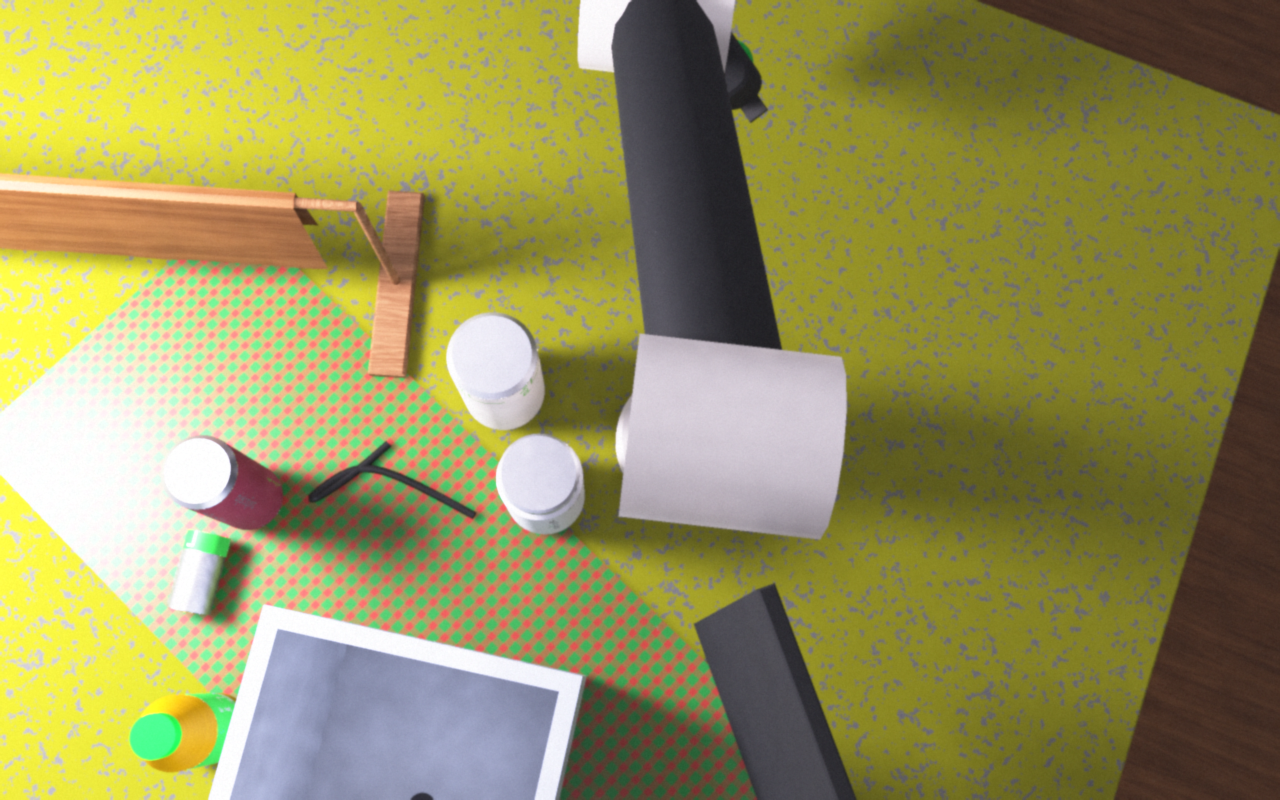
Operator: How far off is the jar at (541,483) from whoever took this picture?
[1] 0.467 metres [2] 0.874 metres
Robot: 2
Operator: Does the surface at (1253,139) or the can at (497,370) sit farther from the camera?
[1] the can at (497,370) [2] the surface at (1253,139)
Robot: 2
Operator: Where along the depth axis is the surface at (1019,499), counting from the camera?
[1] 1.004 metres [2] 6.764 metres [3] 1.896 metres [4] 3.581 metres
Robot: 1
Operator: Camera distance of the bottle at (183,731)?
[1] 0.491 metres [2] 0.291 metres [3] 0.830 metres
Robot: 3
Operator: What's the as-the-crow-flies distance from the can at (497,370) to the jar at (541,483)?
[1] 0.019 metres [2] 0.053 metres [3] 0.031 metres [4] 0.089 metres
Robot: 4
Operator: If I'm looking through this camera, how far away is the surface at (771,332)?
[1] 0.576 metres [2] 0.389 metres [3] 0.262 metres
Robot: 1
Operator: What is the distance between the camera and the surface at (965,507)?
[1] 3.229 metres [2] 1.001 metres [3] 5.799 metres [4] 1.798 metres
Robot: 2
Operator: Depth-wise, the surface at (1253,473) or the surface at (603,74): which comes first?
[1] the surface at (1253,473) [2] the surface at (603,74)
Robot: 2
